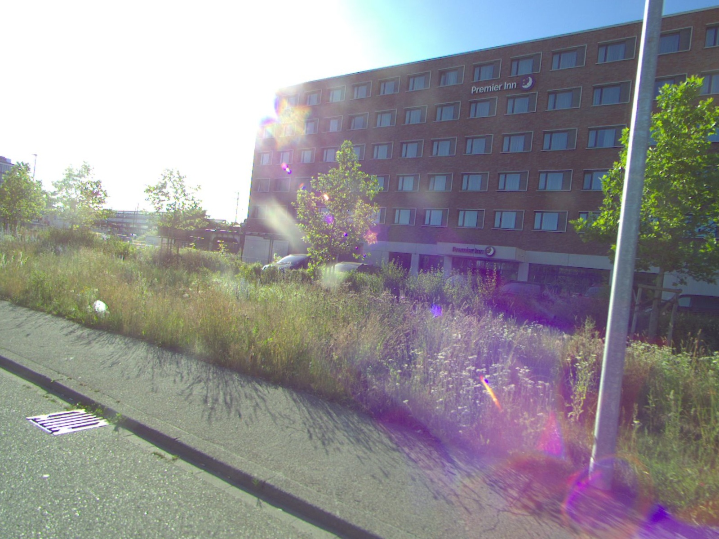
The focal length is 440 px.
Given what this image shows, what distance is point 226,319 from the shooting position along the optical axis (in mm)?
7152

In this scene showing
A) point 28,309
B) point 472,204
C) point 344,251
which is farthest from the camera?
point 472,204

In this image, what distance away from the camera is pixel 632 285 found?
11.4ft

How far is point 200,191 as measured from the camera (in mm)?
22492

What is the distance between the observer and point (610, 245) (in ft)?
33.7

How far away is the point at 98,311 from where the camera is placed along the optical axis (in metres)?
7.95

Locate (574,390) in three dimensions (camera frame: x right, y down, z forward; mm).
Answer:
(3049, 1655, 6085)

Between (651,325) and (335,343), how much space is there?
8.52 m

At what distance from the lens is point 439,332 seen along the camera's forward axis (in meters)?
5.79

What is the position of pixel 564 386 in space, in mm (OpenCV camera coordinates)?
(3025, 1653, 6329)

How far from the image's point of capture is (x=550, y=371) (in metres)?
6.80

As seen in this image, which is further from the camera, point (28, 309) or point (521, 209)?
point (521, 209)

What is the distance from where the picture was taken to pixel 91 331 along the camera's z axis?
757 cm

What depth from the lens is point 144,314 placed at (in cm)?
750

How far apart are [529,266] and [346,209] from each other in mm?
23699

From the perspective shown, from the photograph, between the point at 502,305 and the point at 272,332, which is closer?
the point at 272,332

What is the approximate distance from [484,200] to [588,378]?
107 feet

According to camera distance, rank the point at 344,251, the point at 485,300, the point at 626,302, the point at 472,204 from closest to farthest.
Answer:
the point at 626,302
the point at 485,300
the point at 344,251
the point at 472,204

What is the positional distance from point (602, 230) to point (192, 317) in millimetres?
9403

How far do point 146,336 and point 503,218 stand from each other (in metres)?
32.7

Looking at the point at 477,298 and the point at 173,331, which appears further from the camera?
the point at 477,298

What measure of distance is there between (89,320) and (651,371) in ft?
29.6

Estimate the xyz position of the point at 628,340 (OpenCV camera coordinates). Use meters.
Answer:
(2.18, 0.55, 3.46)
